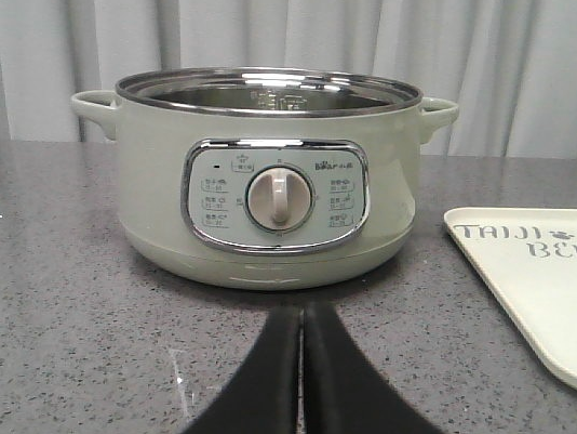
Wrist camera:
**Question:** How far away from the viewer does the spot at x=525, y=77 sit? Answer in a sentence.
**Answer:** The spot at x=525, y=77 has a depth from the camera of 0.742 m.

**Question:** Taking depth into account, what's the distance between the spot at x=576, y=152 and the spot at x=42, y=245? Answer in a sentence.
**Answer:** The distance from the spot at x=576, y=152 to the spot at x=42, y=245 is 0.711 m.

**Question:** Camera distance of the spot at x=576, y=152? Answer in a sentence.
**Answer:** The range from the camera to the spot at x=576, y=152 is 0.776 m.

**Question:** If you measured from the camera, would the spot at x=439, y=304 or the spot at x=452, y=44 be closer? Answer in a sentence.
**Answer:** Between the spot at x=439, y=304 and the spot at x=452, y=44, the one closer to the camera is the spot at x=439, y=304.

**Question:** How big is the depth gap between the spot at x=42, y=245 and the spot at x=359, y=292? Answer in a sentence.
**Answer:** Measured from the camera, the spot at x=42, y=245 sits behind the spot at x=359, y=292 by 0.064 m.

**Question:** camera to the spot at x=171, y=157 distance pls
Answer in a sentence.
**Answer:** Measured from the camera, the spot at x=171, y=157 is 0.338 m away.

